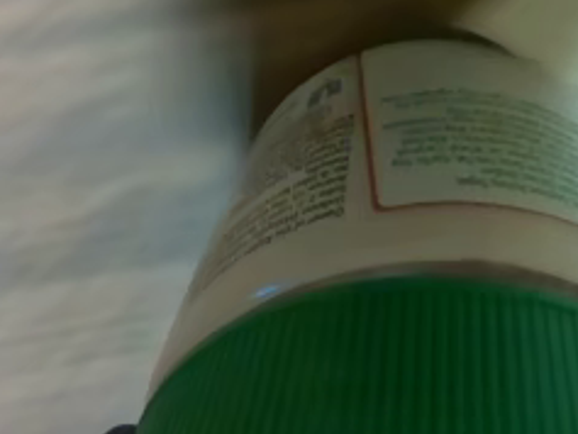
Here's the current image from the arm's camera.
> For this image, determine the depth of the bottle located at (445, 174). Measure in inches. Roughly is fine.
I'd estimate 3 in.
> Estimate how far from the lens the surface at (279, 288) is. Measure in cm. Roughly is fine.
It's 8 cm away.
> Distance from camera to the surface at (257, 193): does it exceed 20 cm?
Nope
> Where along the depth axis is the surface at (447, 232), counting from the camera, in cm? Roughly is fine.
Roughly 8 cm from the viewpoint.
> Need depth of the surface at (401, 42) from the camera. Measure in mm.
The surface at (401, 42) sits about 124 mm away.
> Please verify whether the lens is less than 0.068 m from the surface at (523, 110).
Nope
